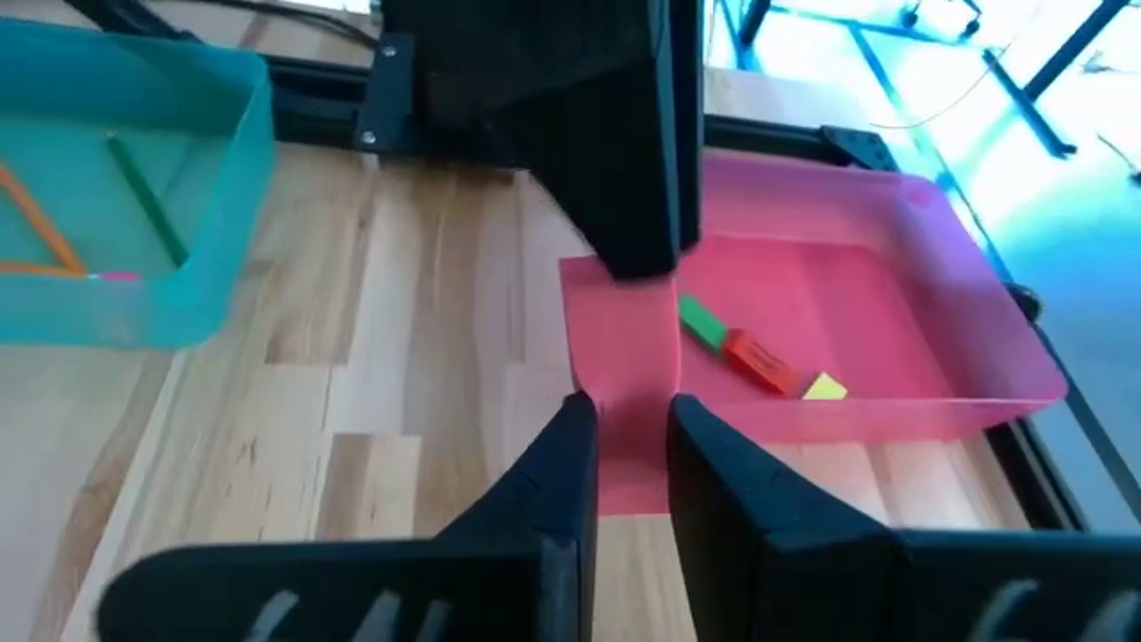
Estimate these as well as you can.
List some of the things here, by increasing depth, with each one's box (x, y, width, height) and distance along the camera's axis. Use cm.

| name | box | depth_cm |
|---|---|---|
| orange pencil | [0, 162, 87, 113] | 31.7 |
| green pencil | [107, 134, 80, 134] | 35.2 |
| red block | [722, 328, 77, 68] | 37.5 |
| yellow block | [802, 373, 45, 26] | 37.6 |
| teal plastic bin | [0, 20, 275, 328] | 38.3 |
| green block | [677, 294, 50, 57] | 39.0 |
| pink plastic bin | [562, 152, 502, 330] | 45.5 |

